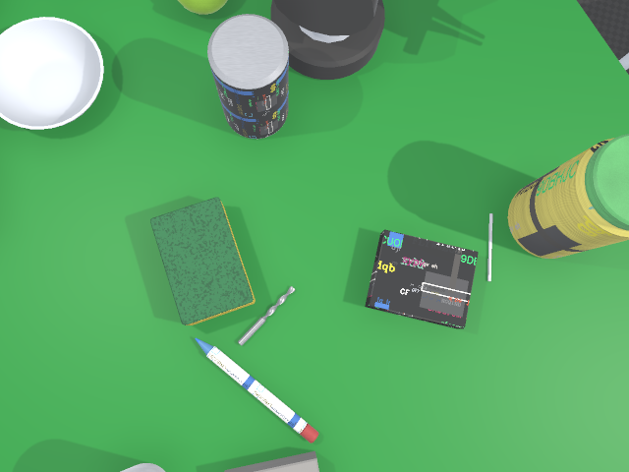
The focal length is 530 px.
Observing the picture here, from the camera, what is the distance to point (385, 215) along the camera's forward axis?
0.532 meters

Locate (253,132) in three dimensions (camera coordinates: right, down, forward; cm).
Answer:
(-6.0, -10.2, 51.6)

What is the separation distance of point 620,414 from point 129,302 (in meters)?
0.484

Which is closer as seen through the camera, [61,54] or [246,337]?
[246,337]

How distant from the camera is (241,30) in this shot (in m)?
0.426

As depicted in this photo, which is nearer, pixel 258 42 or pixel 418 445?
pixel 258 42

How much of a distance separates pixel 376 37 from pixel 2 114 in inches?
14.59

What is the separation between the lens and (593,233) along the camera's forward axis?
16.46 inches

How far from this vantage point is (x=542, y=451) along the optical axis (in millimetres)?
500

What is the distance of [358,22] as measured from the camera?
1.485ft

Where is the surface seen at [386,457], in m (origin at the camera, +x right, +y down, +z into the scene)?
(0.067, 0.206, 0.492)

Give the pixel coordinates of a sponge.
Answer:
[201, 262]

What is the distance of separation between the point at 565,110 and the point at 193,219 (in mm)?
403

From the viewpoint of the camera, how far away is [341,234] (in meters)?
0.526

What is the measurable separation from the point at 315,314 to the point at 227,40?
259 millimetres

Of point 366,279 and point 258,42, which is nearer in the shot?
point 258,42

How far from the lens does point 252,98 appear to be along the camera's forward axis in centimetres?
44.1

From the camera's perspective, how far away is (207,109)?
0.541 m
